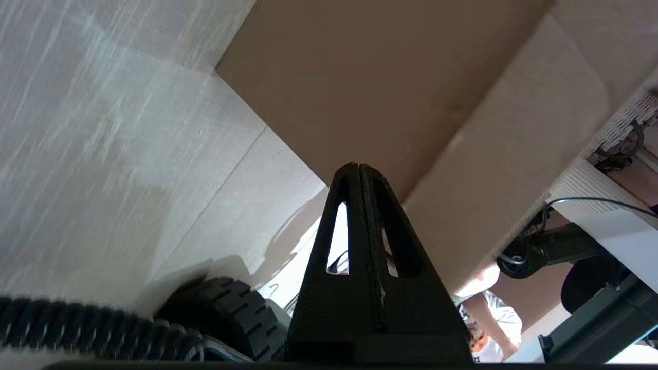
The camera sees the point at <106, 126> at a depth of 161 mm.
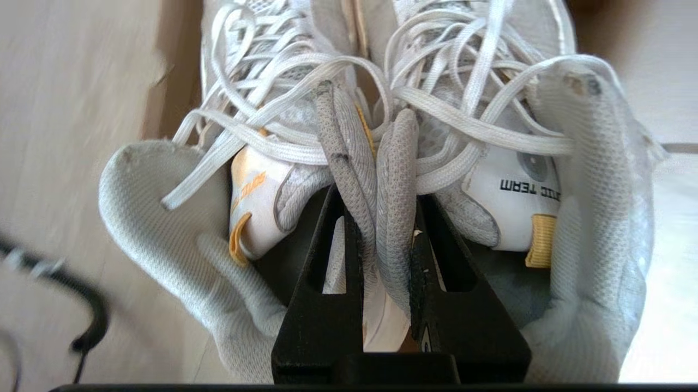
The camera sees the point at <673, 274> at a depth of 299 mm.
